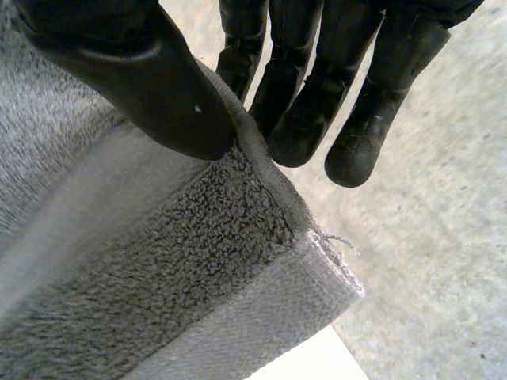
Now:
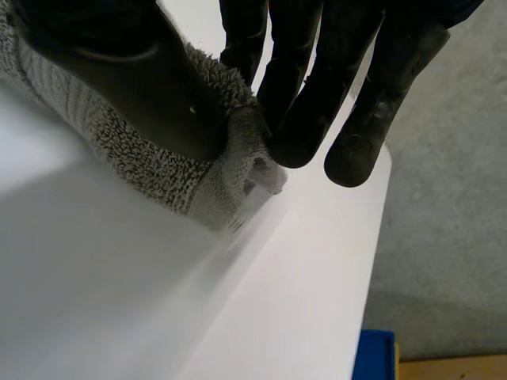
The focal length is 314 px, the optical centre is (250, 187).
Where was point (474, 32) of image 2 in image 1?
[439, 301]
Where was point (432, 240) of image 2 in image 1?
out of view
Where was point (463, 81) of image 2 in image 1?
[439, 340]
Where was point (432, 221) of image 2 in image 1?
out of view
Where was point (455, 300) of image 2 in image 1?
out of view
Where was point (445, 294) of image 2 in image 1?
out of view
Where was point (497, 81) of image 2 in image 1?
[471, 347]
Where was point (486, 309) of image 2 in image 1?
out of view
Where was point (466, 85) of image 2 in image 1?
[443, 345]
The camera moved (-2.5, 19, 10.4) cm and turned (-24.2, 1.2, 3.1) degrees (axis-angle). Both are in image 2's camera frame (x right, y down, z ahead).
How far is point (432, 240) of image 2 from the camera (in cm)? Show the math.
In image 1: out of view, so can't triangulate
Depth by eye: about 70.8 cm
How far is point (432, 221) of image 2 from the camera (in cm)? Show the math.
In image 1: out of view, so can't triangulate
Depth by eye: about 68.6 cm
